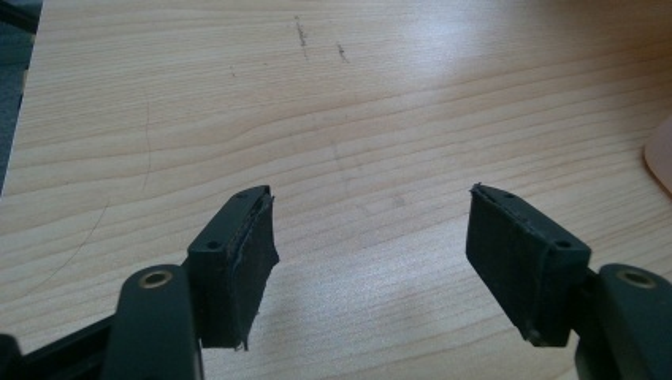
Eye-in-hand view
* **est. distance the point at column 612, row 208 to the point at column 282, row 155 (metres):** 0.159
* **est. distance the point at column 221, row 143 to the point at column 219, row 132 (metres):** 0.007
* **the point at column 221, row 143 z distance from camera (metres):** 0.170
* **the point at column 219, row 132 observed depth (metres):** 0.173
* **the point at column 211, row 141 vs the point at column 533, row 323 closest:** point at column 533, row 323
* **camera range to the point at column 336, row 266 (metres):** 0.142
